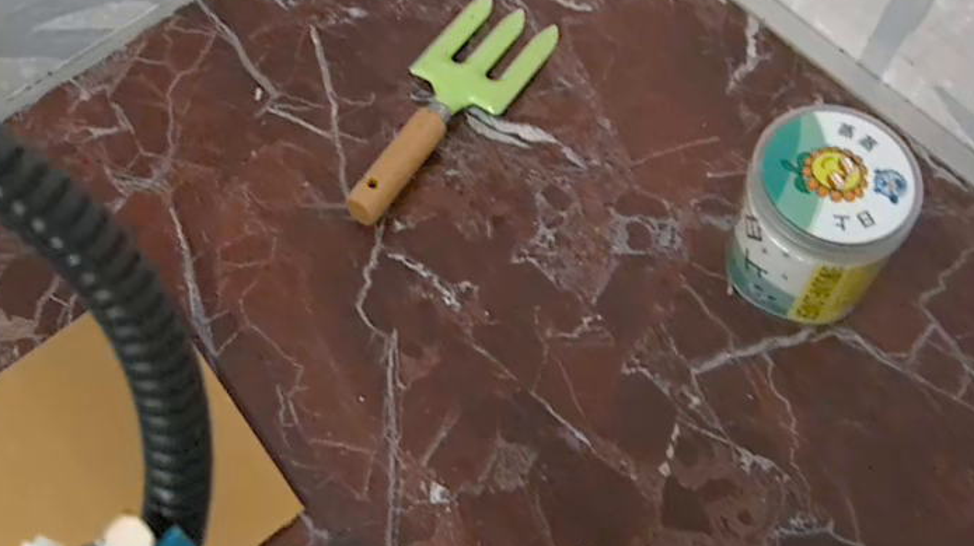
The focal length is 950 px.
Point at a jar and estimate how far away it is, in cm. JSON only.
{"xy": [837, 188], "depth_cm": 48.1}
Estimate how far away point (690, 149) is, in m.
0.600
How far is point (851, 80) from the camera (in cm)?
63.5
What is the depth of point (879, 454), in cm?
50.2
